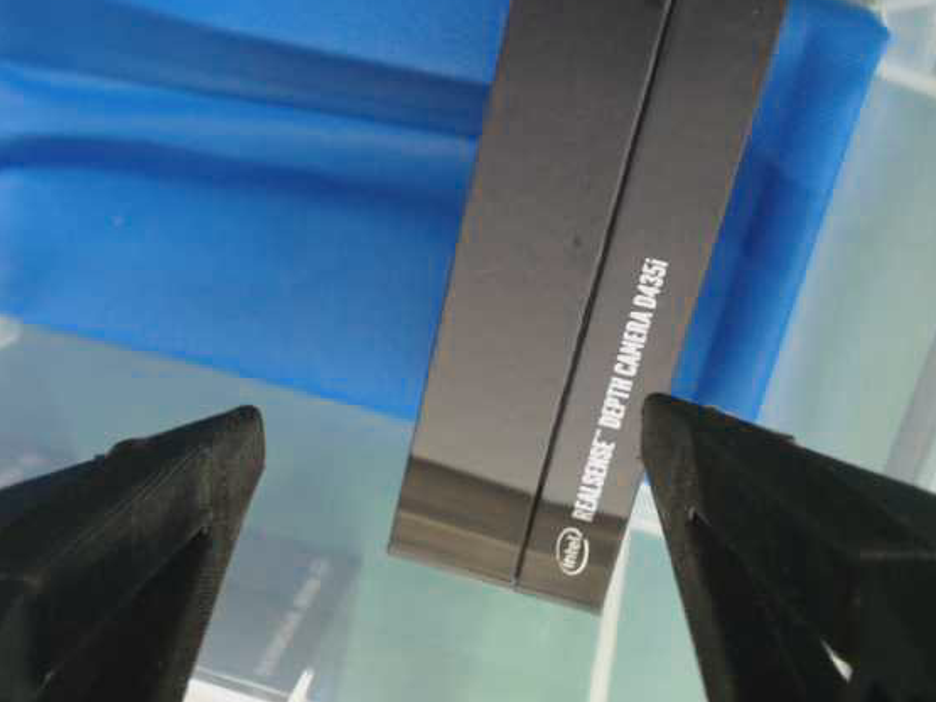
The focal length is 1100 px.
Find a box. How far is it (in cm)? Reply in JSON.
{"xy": [591, 260], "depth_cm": 22.6}
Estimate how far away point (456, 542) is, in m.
0.252
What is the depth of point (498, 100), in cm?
22.0
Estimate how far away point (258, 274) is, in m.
0.335
